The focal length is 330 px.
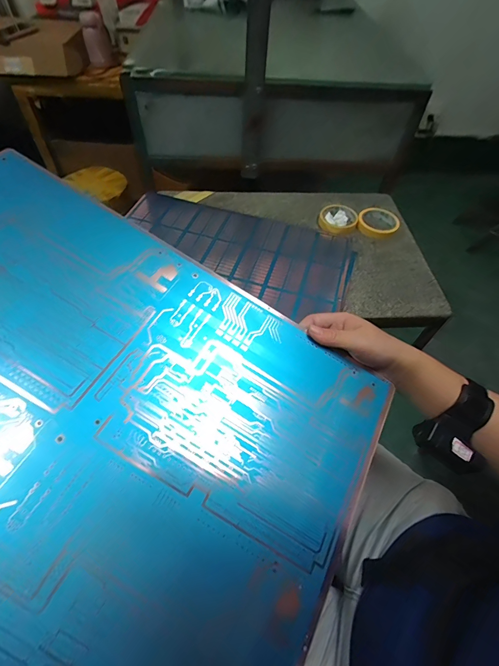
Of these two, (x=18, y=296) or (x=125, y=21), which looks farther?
(x=125, y=21)

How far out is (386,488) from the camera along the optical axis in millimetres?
464

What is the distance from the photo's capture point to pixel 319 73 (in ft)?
3.296

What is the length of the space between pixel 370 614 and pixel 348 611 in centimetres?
3.5

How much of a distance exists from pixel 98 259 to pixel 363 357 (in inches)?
11.76

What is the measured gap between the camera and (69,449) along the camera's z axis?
27.1 centimetres

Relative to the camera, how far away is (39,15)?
1.154 meters

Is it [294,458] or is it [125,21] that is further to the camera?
[125,21]

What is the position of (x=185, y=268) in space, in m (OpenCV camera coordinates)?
(-0.071, -0.071, 0.366)

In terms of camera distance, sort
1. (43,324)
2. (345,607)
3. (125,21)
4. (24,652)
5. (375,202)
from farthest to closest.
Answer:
(125,21) > (375,202) > (345,607) > (43,324) > (24,652)

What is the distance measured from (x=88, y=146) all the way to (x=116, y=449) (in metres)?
1.317

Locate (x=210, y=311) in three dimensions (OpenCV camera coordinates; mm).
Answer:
(-42, -23, 353)

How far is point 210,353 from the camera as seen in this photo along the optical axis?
33.3 centimetres

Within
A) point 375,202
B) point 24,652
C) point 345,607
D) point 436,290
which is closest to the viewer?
point 24,652

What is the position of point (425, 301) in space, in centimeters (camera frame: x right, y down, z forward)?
(35.2, -6.2, 66.8)

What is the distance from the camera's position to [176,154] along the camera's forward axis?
2.485 ft

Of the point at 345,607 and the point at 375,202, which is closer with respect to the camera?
the point at 345,607

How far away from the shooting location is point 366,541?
1.435ft

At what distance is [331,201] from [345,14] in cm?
54.5

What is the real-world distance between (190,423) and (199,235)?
0.518 meters

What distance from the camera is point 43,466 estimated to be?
262 mm

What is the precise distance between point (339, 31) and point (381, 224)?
1.803 feet

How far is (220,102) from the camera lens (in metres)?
0.669
